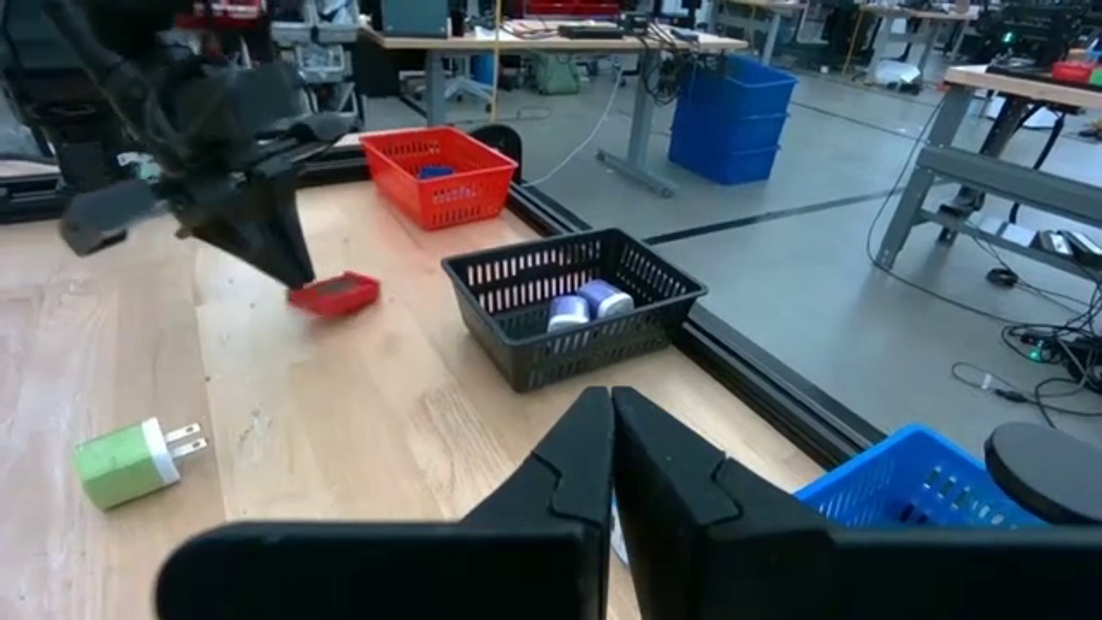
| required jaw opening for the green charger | 34 millimeters |
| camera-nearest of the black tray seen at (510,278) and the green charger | The green charger |
